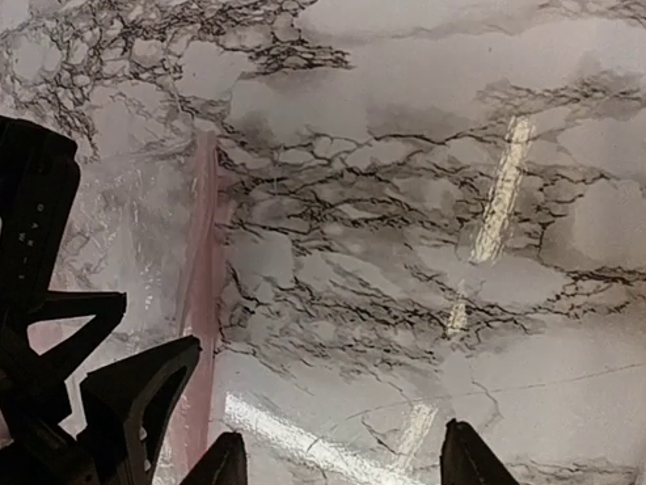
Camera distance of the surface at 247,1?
Approximately 27.3 centimetres

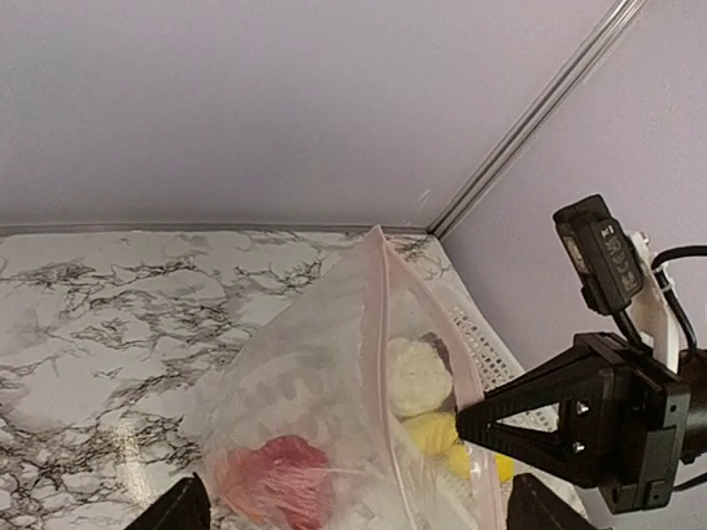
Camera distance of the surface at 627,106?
Approximately 62.3 centimetres

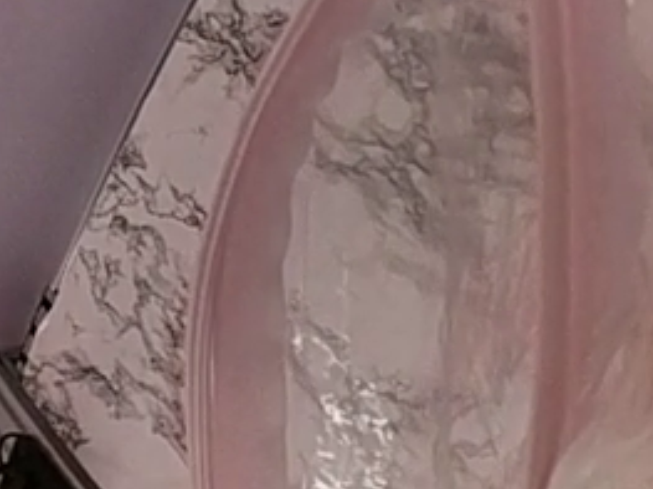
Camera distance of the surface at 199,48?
Approximately 67.6 centimetres

